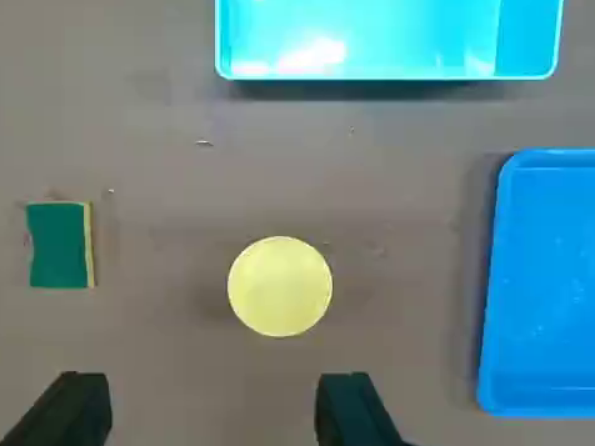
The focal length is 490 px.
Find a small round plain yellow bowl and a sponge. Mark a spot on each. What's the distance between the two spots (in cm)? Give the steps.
Small round plain yellow bowl: at (281, 279), depth ≈ 54.9 cm
Sponge: at (59, 225), depth ≈ 58.0 cm
Offset across the image ≈ 27.2 cm
Depth offset = 58.0 - 54.9 = 3.1 cm
Total distance = √(offset across the image² + depth offset²) = √(27.2² + 3.1²) = 27.4 cm
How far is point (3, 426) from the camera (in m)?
0.636
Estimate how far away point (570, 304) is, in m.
0.595
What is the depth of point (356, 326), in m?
0.605
